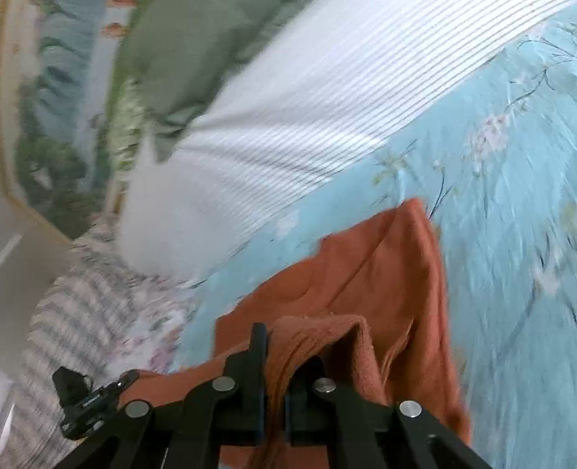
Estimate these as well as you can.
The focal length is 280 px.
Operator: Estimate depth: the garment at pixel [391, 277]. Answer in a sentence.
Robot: The range from the camera to the garment at pixel [391, 277] is 0.256m.
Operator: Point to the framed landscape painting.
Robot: [56, 96]
